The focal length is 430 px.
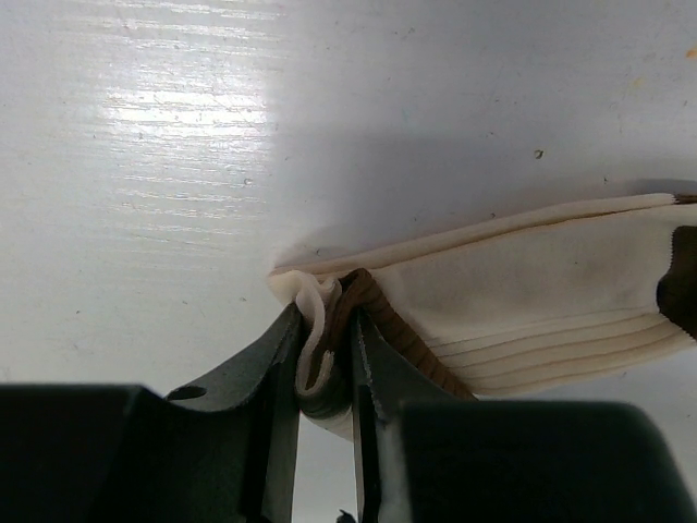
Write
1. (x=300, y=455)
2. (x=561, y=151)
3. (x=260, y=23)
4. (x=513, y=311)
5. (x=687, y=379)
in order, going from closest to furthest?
(x=300, y=455), (x=260, y=23), (x=561, y=151), (x=513, y=311), (x=687, y=379)

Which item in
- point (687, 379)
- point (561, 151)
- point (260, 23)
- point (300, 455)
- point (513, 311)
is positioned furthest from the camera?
point (687, 379)

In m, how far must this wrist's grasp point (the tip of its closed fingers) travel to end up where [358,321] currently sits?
0.024

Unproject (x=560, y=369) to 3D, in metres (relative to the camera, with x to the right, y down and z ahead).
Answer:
(0.083, 0.041, 0.165)

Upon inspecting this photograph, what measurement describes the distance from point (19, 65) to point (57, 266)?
0.223 feet

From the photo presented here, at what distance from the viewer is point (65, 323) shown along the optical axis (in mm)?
167

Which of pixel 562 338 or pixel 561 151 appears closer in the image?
pixel 561 151

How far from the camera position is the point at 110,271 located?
152 mm

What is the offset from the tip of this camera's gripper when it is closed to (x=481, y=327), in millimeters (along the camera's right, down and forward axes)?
(56, 6, 9)

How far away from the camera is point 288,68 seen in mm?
112

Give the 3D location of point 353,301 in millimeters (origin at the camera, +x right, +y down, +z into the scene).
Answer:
(2, 12, 142)

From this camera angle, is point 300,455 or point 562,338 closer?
point 300,455

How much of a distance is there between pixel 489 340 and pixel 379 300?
1.89 inches

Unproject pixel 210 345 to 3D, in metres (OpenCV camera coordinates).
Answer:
(-0.056, 0.034, 0.175)

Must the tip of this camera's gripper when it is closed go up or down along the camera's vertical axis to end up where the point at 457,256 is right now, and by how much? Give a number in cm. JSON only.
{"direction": "up", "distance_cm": 2.0}

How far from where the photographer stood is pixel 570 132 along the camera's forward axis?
0.123 meters

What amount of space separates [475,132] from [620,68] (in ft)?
0.131

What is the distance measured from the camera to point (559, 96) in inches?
4.59

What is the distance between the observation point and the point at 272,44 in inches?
4.27

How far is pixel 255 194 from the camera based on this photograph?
0.134 metres

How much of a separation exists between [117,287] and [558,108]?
0.158 m

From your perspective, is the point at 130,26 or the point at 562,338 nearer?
the point at 130,26

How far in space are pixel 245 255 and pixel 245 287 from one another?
14 mm

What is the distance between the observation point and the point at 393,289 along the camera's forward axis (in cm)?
15.2

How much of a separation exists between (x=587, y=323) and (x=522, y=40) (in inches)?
3.96

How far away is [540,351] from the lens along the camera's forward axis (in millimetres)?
163

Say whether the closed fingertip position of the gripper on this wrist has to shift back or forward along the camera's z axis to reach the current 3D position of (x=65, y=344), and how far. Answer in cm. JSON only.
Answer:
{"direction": "forward", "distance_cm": 2.5}
